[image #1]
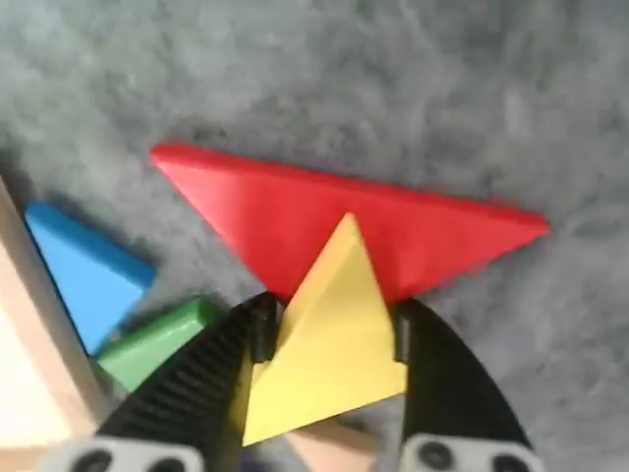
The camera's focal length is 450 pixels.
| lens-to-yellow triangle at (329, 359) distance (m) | 0.115 |
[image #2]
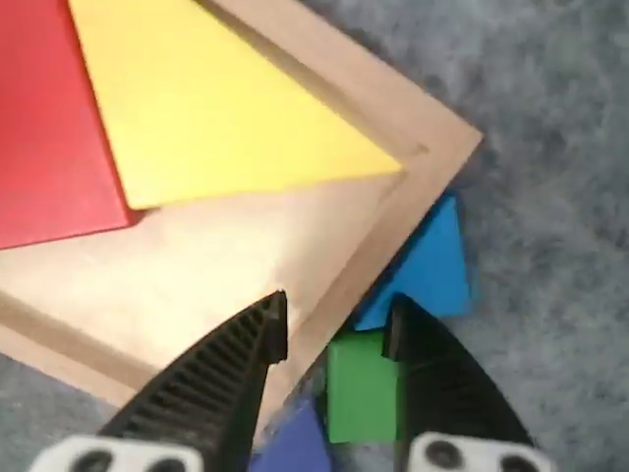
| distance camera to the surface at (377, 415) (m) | 0.132 |
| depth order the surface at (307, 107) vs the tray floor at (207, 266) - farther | tray floor at (207, 266) |
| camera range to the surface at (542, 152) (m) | 0.114 |
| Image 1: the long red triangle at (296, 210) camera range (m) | 0.105 |
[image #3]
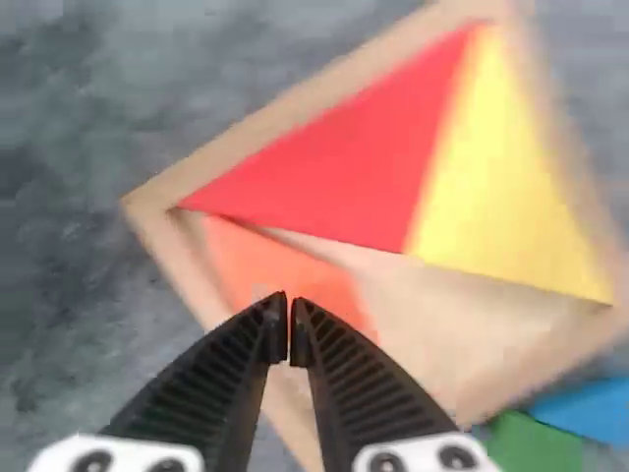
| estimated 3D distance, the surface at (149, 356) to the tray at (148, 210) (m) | 0.048 |
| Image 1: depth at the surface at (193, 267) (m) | 0.121 |
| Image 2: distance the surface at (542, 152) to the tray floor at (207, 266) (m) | 0.093 |
